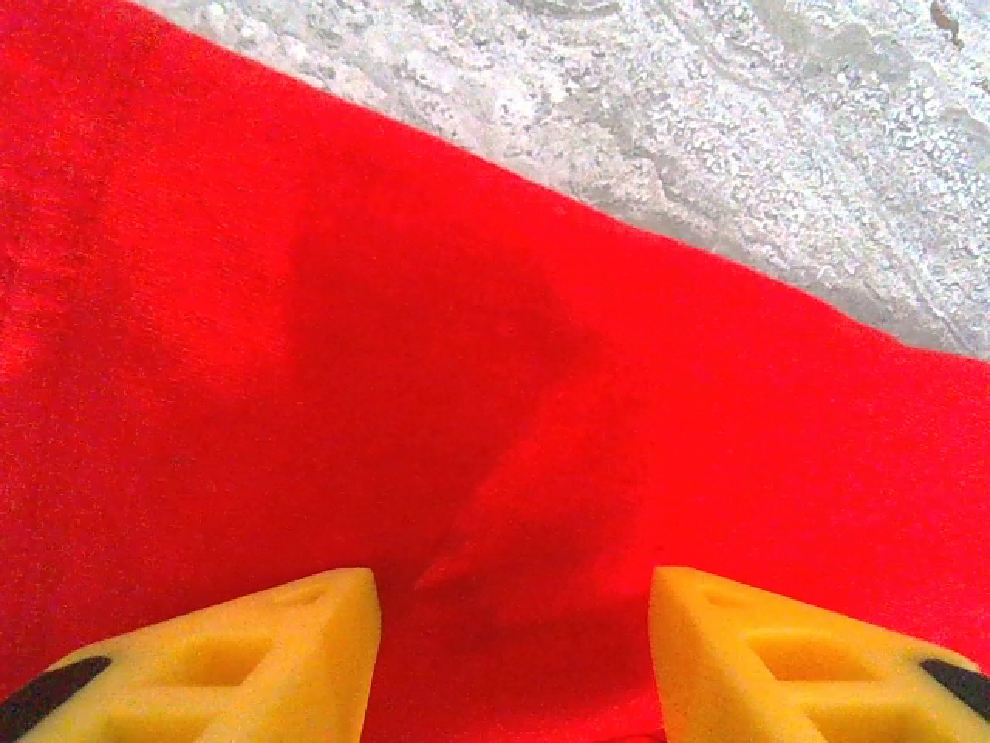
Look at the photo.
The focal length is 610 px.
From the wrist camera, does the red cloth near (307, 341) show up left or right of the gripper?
left

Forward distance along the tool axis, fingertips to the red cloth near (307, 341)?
1.3 centimeters

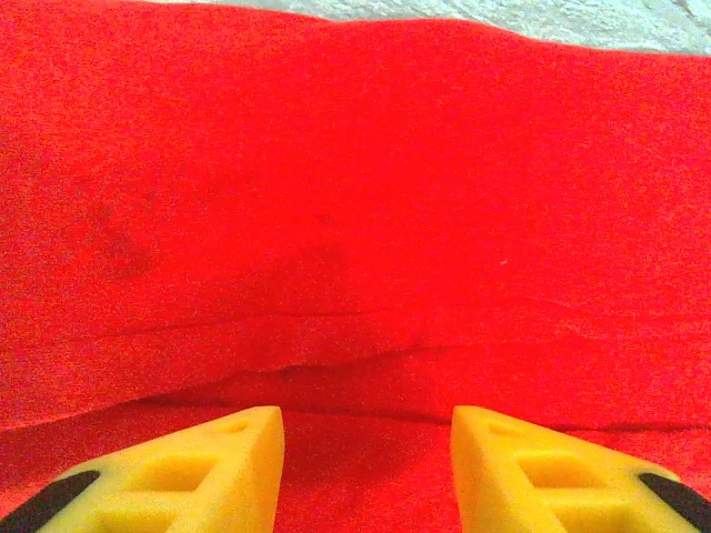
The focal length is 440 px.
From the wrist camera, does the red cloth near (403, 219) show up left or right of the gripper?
right

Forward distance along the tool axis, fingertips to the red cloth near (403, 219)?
5.1 centimeters

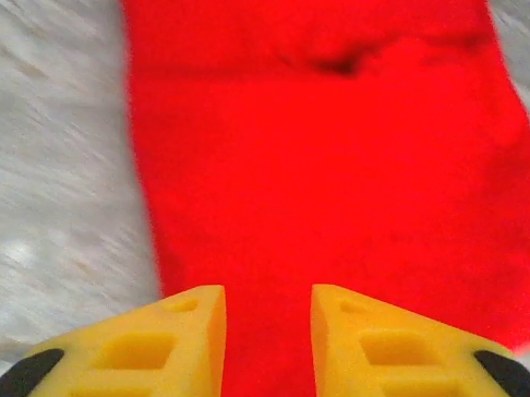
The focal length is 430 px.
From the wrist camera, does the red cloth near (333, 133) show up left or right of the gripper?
right

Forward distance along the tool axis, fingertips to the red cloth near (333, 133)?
14.7 centimeters

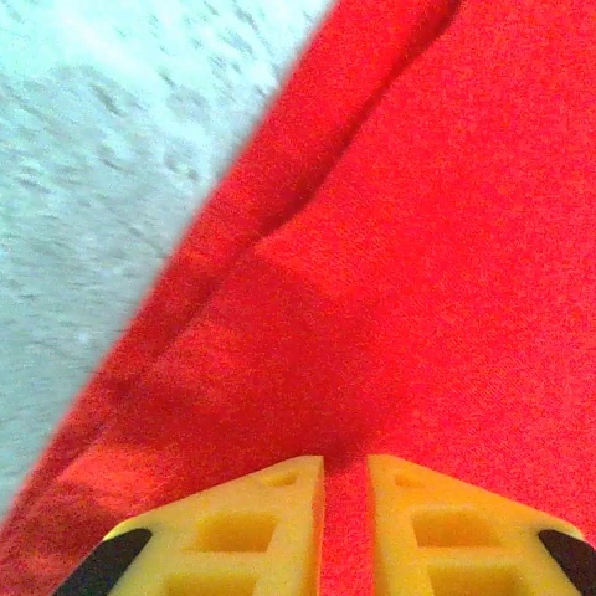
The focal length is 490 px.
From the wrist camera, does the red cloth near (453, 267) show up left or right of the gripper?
right

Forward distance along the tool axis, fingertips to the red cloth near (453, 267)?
2.2 centimeters

